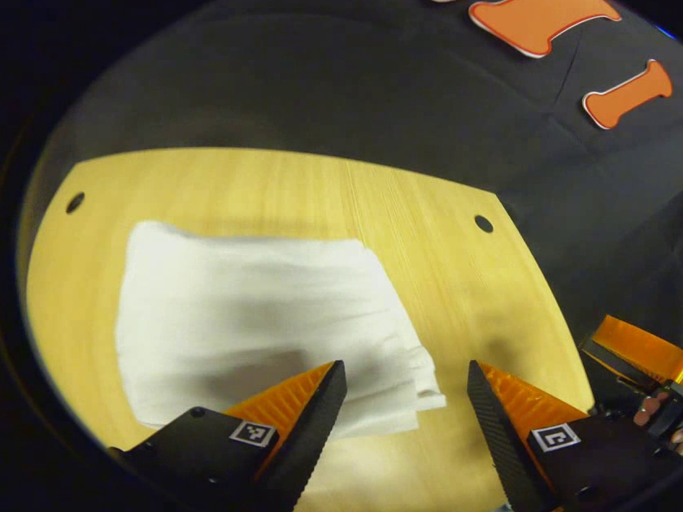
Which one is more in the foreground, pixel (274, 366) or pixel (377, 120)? pixel (274, 366)
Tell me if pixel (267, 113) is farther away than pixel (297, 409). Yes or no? yes
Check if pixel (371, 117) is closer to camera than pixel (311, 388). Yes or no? no
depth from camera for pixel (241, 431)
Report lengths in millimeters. 75
